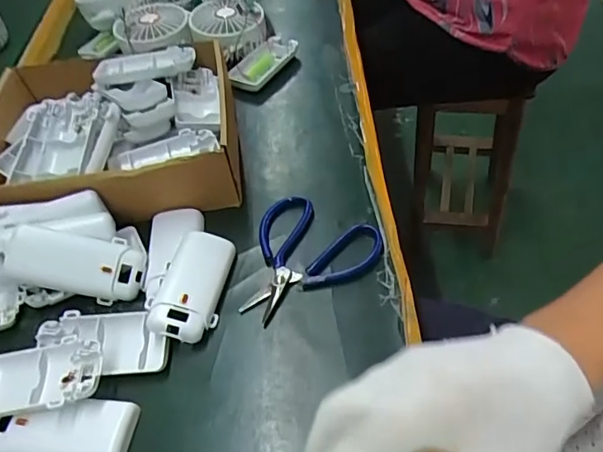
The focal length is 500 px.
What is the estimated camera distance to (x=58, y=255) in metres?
0.387

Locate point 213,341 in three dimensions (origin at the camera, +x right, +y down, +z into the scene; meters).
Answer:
(-0.066, 0.087, 0.377)

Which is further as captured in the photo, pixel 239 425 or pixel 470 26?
pixel 470 26

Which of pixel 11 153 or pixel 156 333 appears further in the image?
pixel 11 153

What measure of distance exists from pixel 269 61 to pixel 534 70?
1.545 feet

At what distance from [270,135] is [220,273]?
0.170m

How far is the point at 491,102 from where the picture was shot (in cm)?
87.9

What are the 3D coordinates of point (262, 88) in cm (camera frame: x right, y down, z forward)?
(-4.2, -15.1, 56.5)

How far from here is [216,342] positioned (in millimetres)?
376

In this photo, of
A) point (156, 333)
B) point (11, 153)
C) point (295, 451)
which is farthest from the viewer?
point (11, 153)

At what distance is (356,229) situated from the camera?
16.69 inches

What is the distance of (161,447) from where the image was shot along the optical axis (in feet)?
1.081

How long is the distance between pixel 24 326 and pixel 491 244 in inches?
41.01

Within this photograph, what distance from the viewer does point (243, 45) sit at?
58.8 centimetres

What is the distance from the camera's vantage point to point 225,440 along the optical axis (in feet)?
1.075

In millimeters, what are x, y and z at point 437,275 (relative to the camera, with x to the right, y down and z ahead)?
(347, 127, 1246)

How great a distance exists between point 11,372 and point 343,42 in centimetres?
48.0

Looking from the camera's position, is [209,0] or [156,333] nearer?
[156,333]

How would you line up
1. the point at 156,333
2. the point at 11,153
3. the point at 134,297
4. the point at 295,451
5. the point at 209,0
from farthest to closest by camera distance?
the point at 209,0 → the point at 11,153 → the point at 134,297 → the point at 156,333 → the point at 295,451

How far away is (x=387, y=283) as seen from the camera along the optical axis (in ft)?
1.276

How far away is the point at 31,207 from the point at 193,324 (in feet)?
0.532

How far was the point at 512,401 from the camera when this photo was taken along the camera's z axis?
8.58 inches

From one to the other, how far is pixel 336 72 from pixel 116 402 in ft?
1.340
